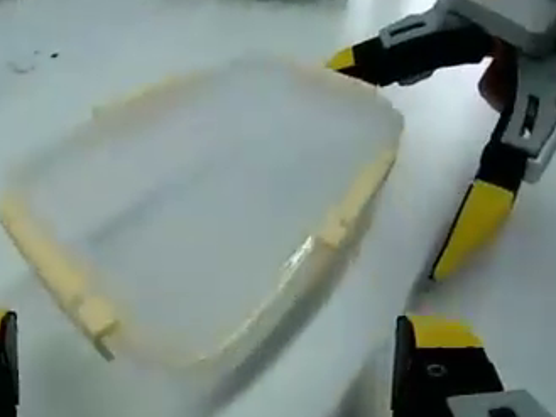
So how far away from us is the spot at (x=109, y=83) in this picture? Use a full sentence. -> The picture puts the spot at (x=109, y=83) at a depth of 31.0 cm.
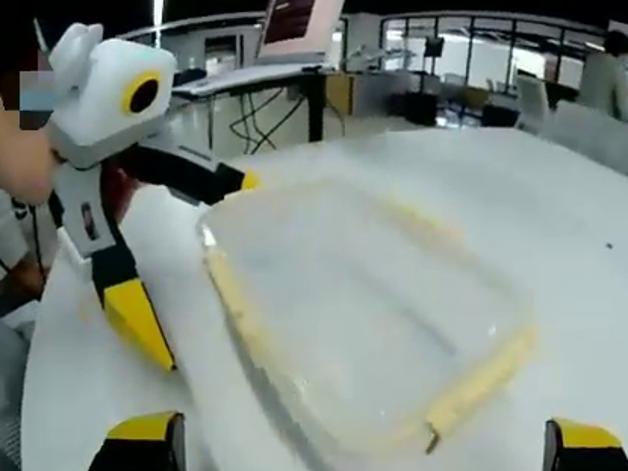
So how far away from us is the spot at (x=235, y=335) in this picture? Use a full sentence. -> The picture puts the spot at (x=235, y=335) at a depth of 20.0 cm.
